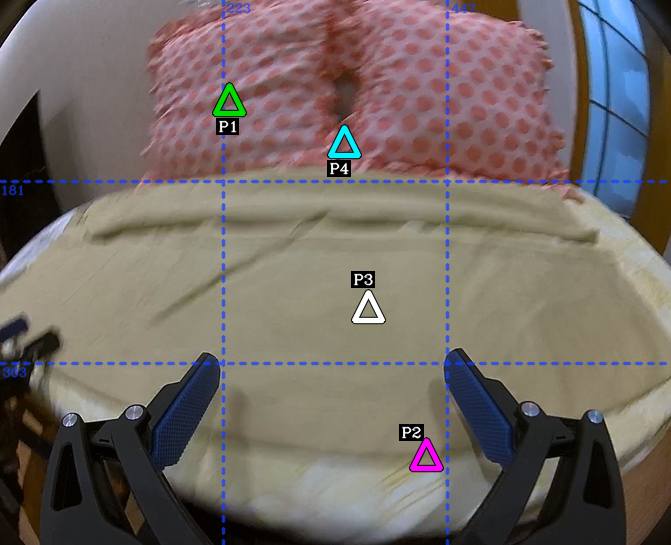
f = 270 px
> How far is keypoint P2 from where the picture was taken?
3.7 in
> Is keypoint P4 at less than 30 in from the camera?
Yes
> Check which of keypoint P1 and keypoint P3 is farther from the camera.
Keypoint P1
